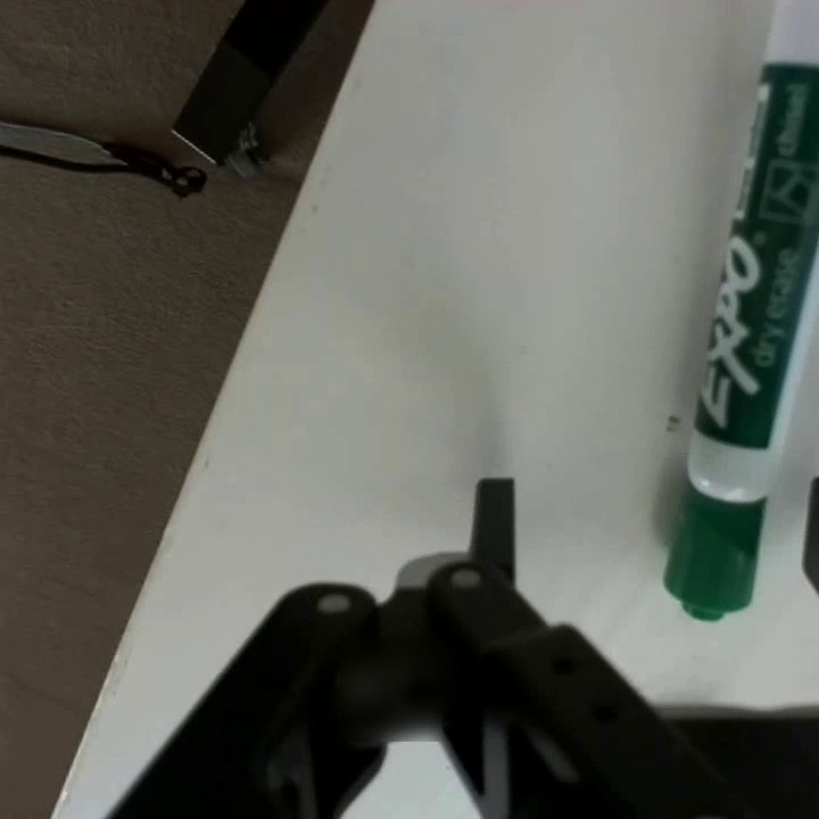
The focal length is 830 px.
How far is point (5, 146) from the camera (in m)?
1.104
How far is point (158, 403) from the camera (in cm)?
128.0
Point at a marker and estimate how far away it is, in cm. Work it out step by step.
Location: (771, 286)
Edges: (717, 294), (810, 314)
Apparent size = √((810 - 717)² + (314 - 294)²) = 95 px
Physical size ≈ 1.6 cm
Distance = focal length · physical size / apparent size = 830 · 1.6 / 95 = 14.0 cm
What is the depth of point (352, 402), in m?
0.168
